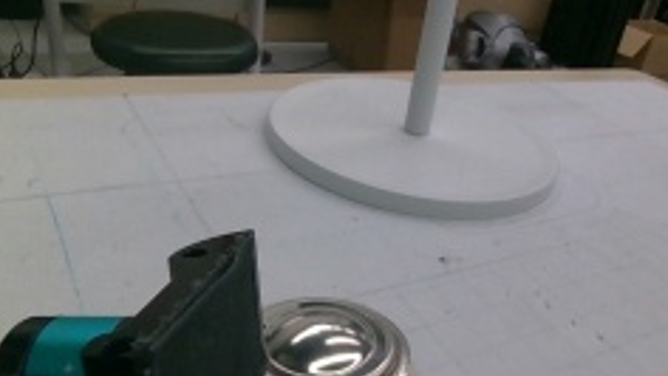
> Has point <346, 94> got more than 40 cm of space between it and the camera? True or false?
True.
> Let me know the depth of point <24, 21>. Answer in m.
That's 2.412 m.
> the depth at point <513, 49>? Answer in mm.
The depth is 2624 mm.
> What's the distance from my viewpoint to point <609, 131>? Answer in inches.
21.2 in, roughly.
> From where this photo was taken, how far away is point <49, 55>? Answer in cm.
Roughly 206.0 cm from the viewpoint.
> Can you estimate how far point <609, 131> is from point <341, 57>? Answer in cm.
Looks like 227.3 cm.
